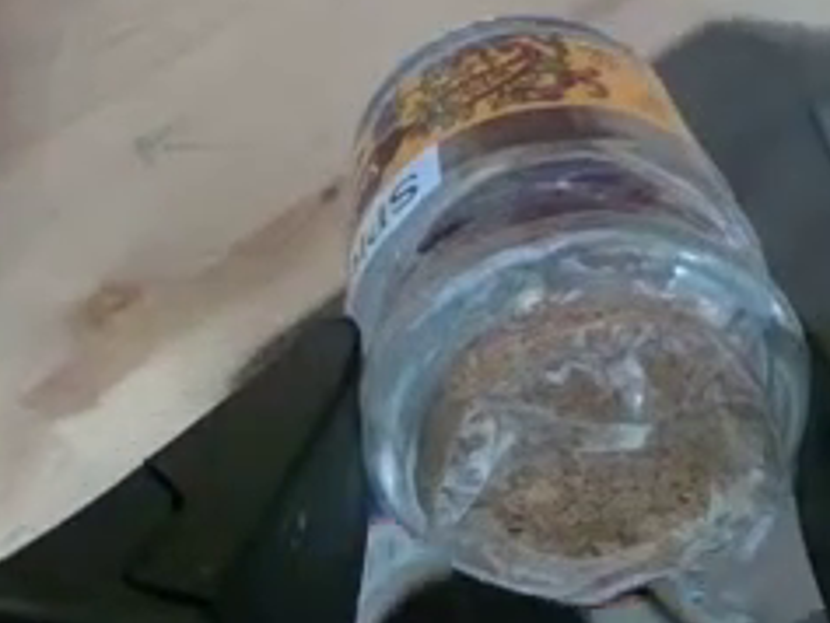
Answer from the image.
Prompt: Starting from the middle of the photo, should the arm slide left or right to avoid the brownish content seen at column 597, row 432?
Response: left

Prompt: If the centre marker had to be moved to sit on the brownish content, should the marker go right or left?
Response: right

